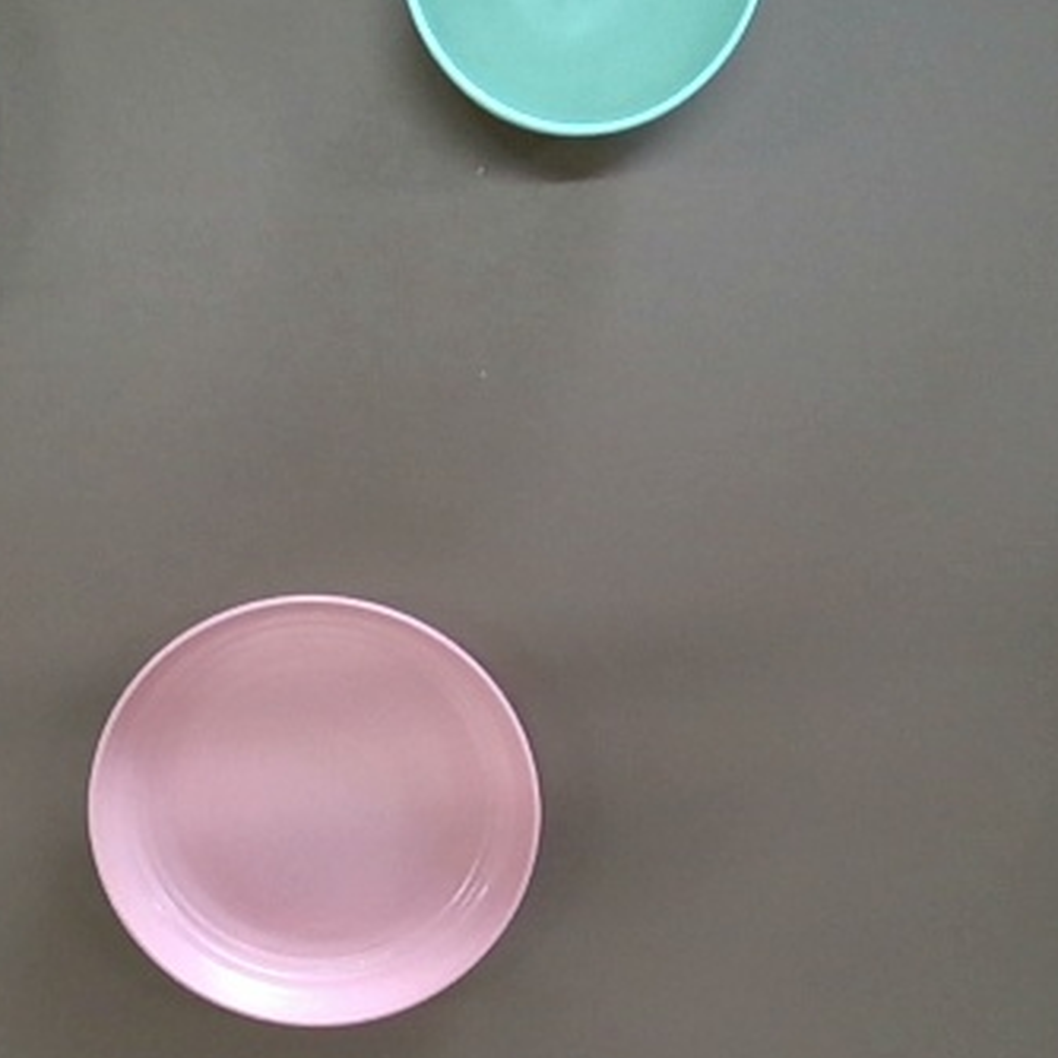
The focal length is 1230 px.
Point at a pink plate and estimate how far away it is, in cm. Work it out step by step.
Position in the image: (312, 780)
Edge pixels: (158, 655), (471, 969)
Apparent size = √((471 − 158)² + (969 − 655)²) = 443 px
True size ≈ 19.8 cm
Depth = focal length × true size ÷ apparent size = 1230 × 19.8 ÷ 443 = 55.0 cm
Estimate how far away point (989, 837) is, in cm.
56.5
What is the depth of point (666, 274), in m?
0.51
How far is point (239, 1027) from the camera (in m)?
0.59
